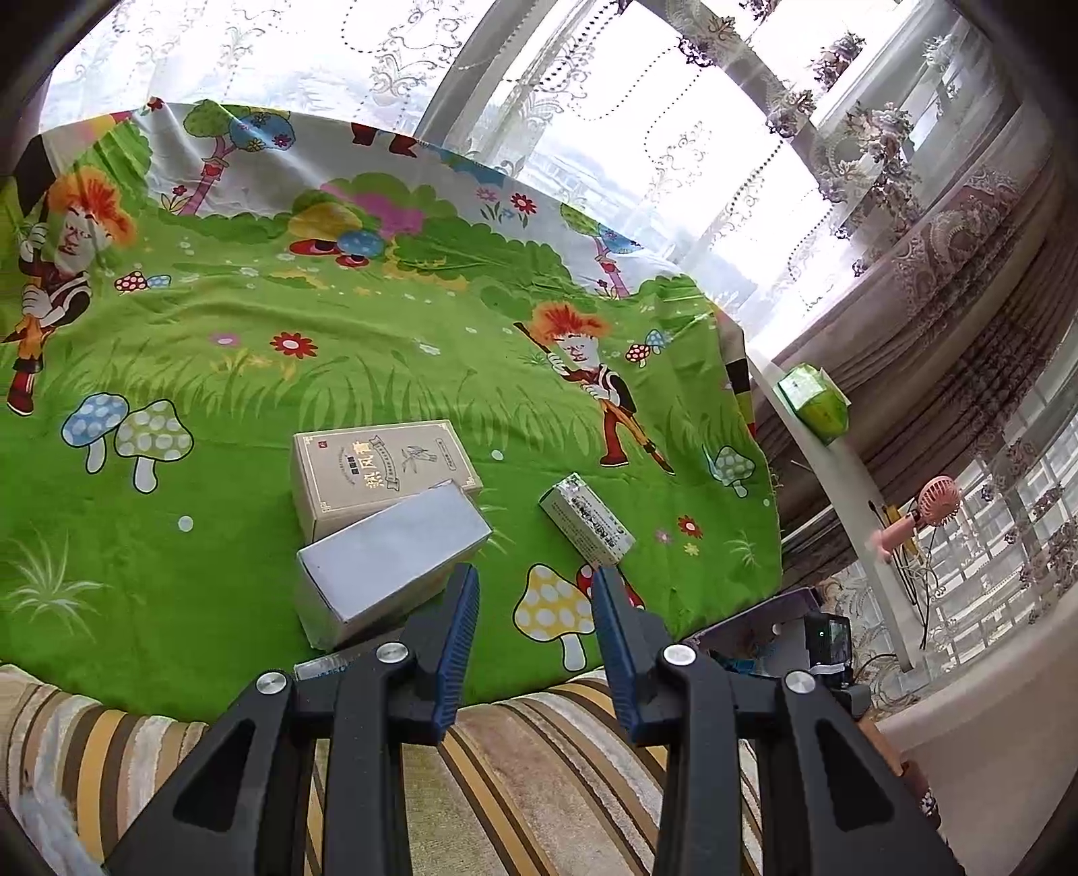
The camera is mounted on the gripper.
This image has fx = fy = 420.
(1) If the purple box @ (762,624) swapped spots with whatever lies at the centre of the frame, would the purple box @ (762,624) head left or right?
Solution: left
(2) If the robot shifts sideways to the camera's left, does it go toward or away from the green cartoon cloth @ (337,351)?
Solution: toward
